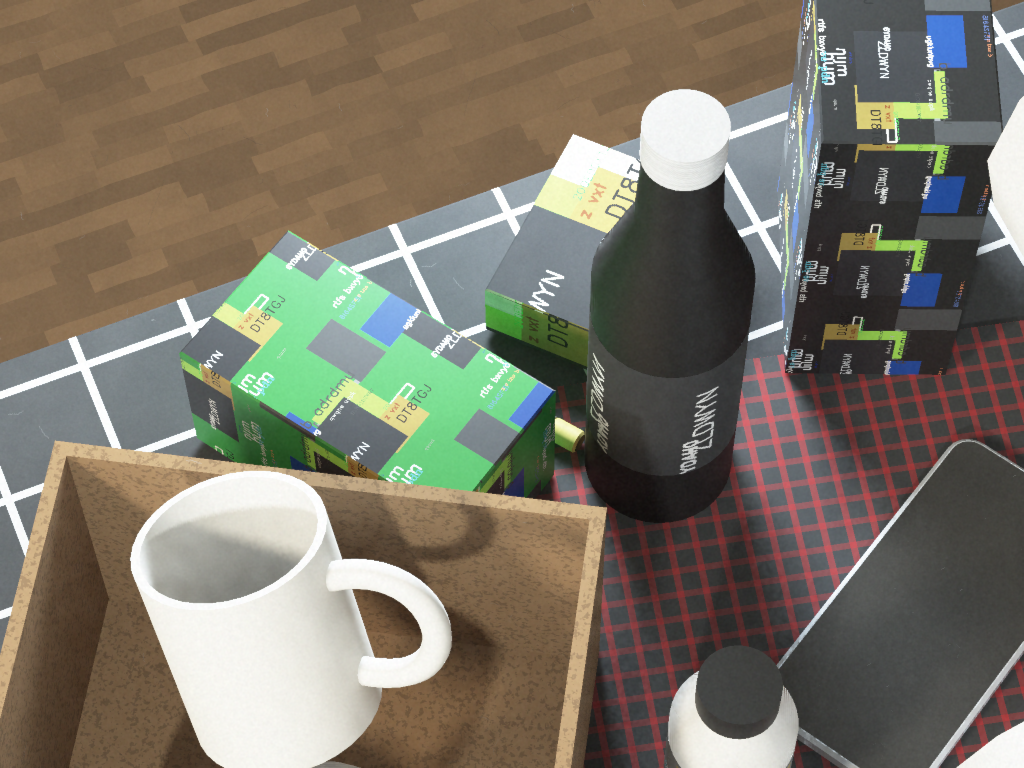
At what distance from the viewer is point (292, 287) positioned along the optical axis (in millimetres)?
1089

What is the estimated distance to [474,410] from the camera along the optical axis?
1060 millimetres

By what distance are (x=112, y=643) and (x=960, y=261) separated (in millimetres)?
362

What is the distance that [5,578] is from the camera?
1105 mm

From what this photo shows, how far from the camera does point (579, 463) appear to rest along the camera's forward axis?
1.13m

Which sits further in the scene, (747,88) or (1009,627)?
(747,88)

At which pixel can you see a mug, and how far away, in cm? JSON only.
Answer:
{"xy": [282, 638], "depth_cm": 90.9}

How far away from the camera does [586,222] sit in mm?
1148

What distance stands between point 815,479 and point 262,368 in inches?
9.06

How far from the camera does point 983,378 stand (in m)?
1.15

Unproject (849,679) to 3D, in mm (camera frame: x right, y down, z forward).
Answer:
(130, 114, 1069)

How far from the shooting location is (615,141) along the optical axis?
233.7 cm

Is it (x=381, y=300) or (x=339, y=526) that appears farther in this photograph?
(x=381, y=300)

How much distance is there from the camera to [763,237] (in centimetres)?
118.6

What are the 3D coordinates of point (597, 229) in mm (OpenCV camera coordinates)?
(35, -64, 1147)

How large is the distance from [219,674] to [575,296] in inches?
11.03

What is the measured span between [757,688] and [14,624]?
0.849ft

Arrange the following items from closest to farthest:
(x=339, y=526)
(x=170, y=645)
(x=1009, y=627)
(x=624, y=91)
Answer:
(x=170, y=645), (x=339, y=526), (x=1009, y=627), (x=624, y=91)
